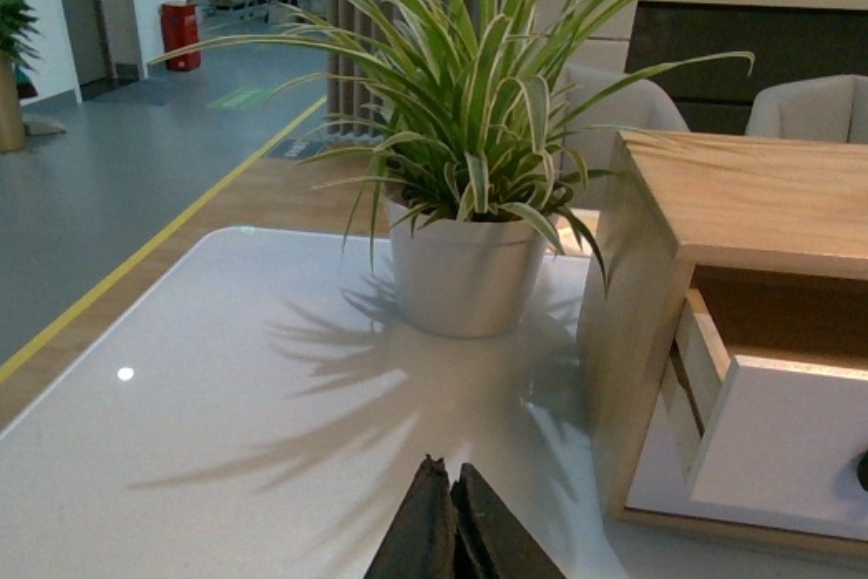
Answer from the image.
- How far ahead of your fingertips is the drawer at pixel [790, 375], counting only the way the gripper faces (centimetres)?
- 15.1 centimetres
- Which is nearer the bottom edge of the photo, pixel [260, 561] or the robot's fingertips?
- Pixel [260, 561]
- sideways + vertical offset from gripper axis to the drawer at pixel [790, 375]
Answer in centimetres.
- Right by 15.8 centimetres, down by 7.7 centimetres
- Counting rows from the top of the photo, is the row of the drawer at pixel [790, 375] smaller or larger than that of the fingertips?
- Smaller
